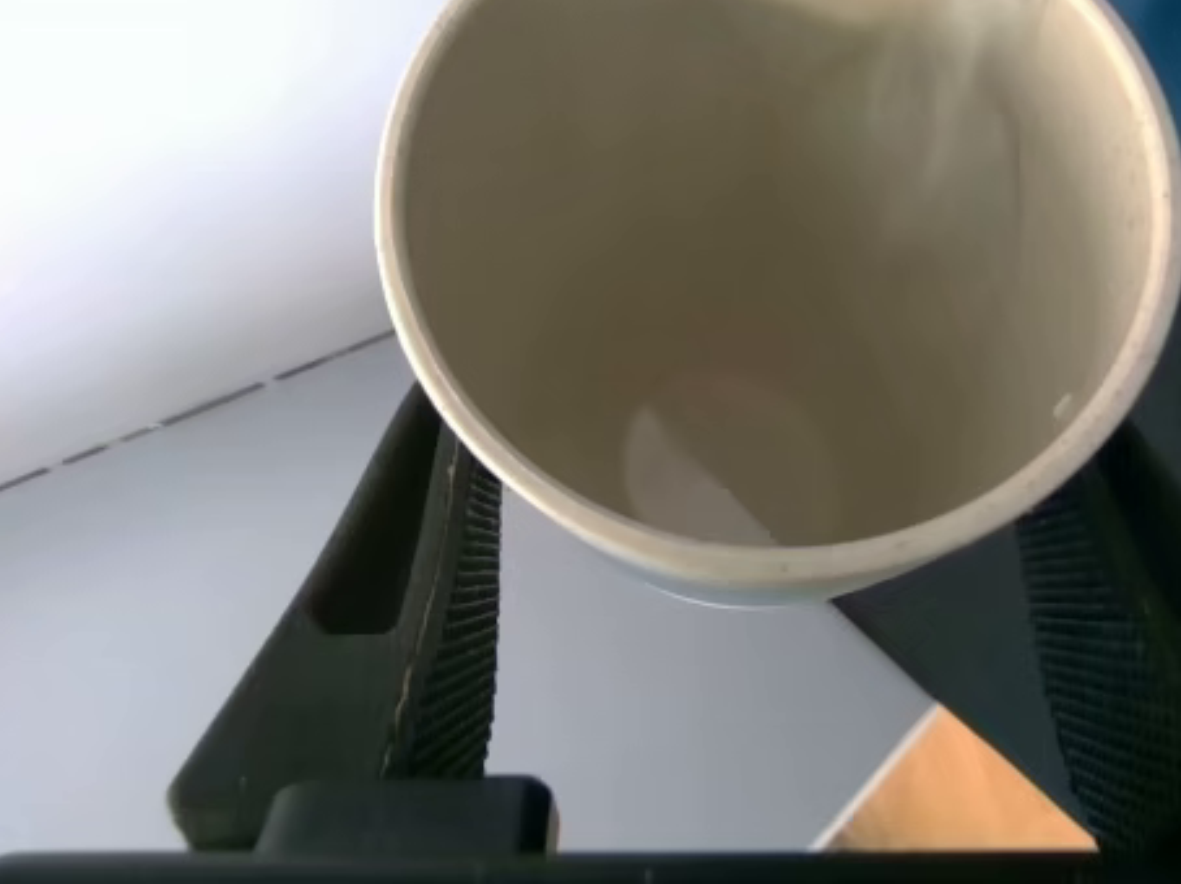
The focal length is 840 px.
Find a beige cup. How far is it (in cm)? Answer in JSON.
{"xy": [701, 399], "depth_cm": 16.7}
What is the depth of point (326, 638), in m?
0.082
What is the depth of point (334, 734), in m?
0.074
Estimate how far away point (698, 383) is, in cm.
16.7
